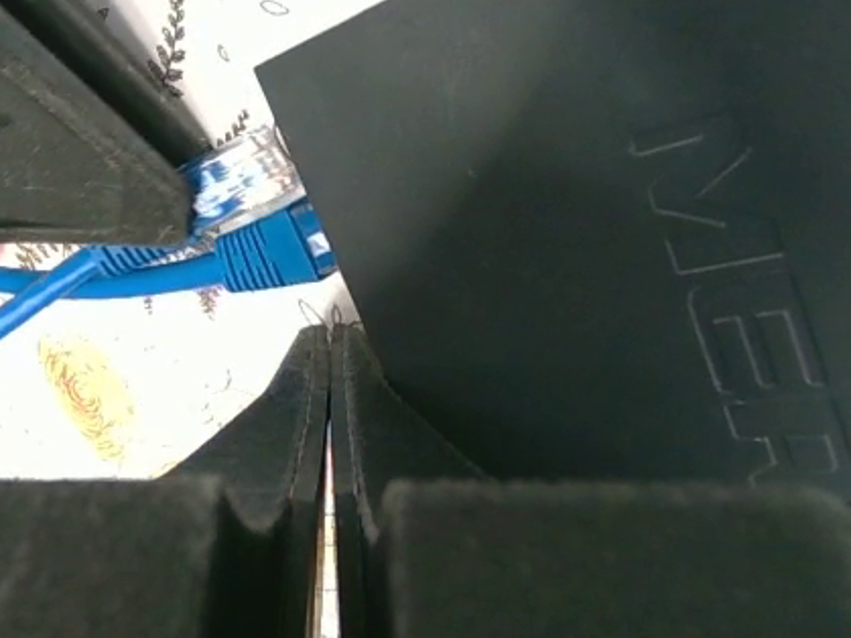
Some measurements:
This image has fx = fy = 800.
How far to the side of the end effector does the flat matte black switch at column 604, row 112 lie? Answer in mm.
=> right by 29
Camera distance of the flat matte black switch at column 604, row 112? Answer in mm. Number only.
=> 84
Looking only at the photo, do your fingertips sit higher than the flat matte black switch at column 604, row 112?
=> no
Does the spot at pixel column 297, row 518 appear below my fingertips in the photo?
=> yes
